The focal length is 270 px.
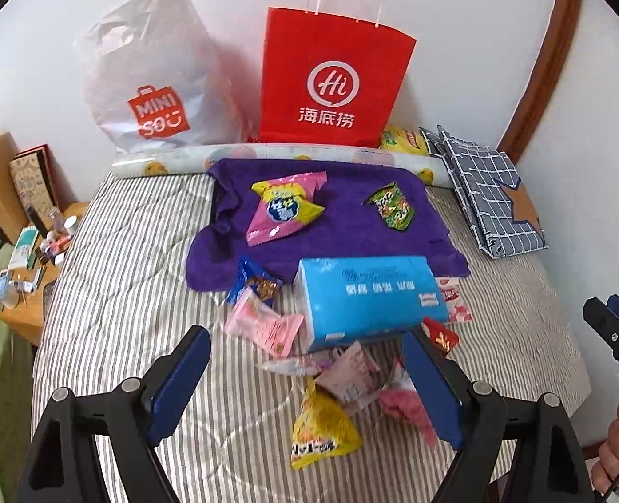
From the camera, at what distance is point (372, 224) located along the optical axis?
1.335 feet

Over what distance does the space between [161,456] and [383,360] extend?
258mm

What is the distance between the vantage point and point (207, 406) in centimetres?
22.1

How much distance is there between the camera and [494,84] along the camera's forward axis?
0.48 m

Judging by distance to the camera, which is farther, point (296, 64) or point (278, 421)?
point (296, 64)

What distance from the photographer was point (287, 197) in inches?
13.05

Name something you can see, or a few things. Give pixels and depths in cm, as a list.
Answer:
- purple towel [346, 230]: 39.1 cm
- green snack packet [391, 208]: 39.7 cm
- blue wrapper [255, 281]: 27.4 cm
- pink-and-yellow snack packet [281, 212]: 33.4 cm
- red paper bag [337, 84]: 38.6 cm
- striped bed [124, 266]: 29.7 cm

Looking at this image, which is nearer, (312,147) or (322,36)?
(322,36)

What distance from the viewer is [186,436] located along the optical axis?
0.20 metres

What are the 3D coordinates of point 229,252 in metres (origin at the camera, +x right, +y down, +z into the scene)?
(-0.099, 0.001, 0.329)

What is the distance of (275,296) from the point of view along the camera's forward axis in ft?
1.02

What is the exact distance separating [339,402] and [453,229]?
375 millimetres

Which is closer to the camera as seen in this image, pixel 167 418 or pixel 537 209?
pixel 167 418

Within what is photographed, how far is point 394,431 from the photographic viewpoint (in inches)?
9.04

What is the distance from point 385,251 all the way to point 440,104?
1.459 ft

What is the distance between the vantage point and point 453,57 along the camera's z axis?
0.44m

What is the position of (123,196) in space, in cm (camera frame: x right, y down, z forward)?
(-30.5, -9.2, 36.8)

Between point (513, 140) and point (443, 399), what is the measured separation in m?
0.84
